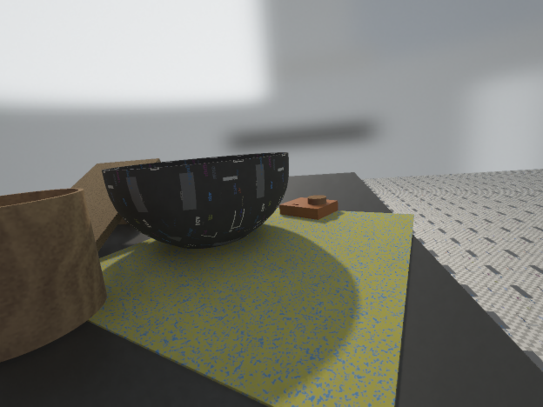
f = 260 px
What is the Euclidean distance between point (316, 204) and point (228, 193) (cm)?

17.4

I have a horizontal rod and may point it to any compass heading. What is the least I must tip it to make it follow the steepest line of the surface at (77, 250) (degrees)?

90

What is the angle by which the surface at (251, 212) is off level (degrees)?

61

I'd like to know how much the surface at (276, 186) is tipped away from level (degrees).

77

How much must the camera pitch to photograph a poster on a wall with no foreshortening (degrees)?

12

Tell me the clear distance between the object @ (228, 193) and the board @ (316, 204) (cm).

3.0

